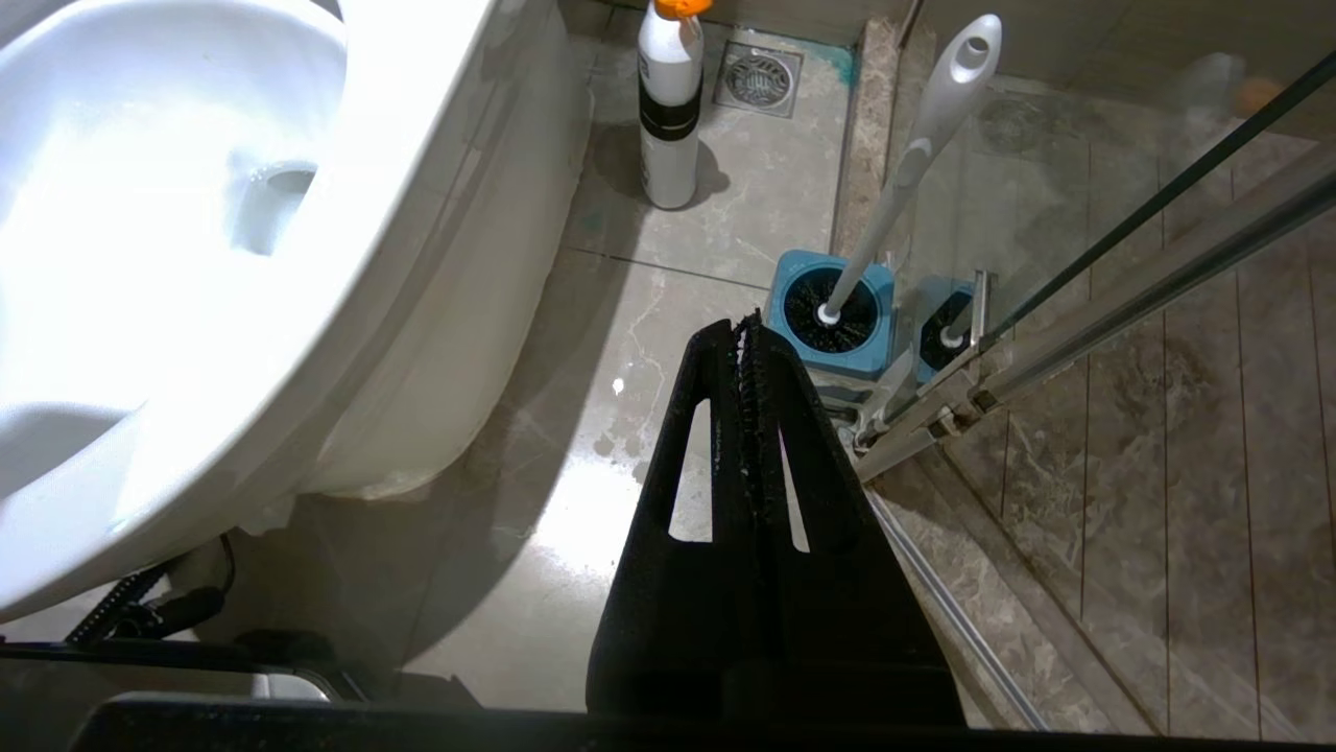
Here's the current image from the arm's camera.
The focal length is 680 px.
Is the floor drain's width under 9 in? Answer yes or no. Yes.
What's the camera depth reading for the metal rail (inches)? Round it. 10 in.
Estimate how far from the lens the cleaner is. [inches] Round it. 24 in.
